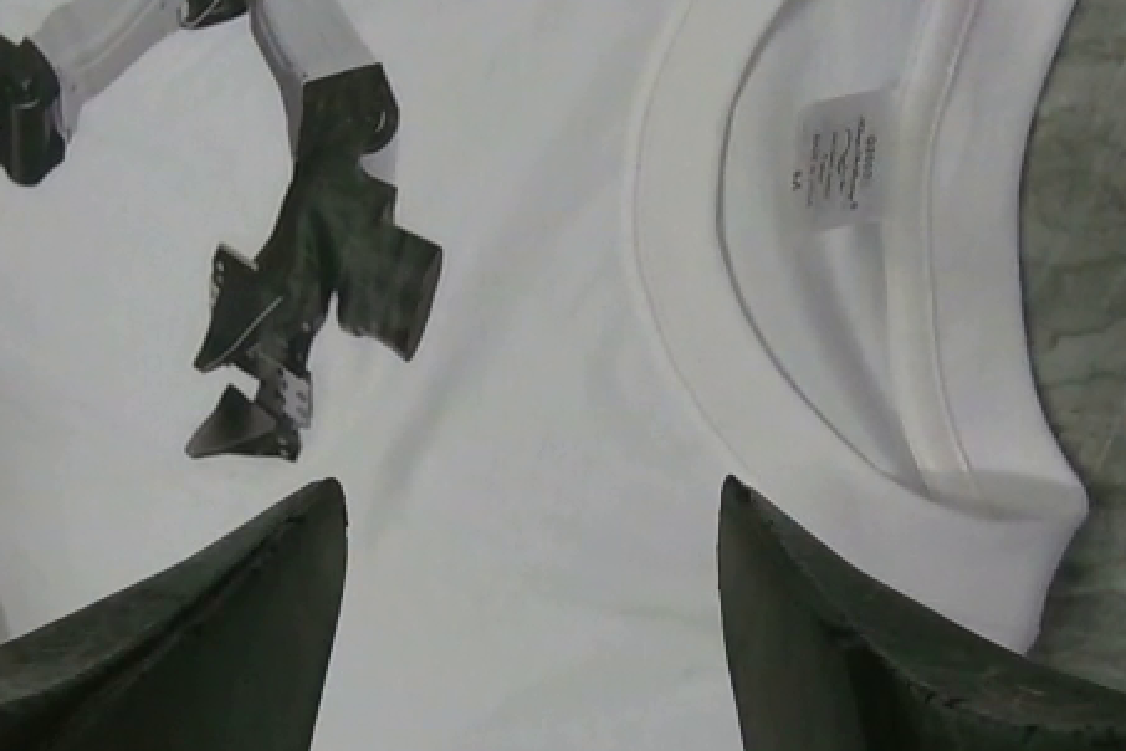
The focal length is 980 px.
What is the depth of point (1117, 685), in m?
0.204
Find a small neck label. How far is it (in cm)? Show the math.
Location: (846, 152)
Edge pixels: (834, 226), (843, 97)
Size in pixels = √((843 - 834)² + (226 - 97)²) = 129 px
Actual size ≈ 2.9 cm
Depth = focal length · actual size / size in pixels = 980 · 2.9 / 129 = 22.0 cm
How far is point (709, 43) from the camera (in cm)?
23.7
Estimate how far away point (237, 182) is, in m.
0.334
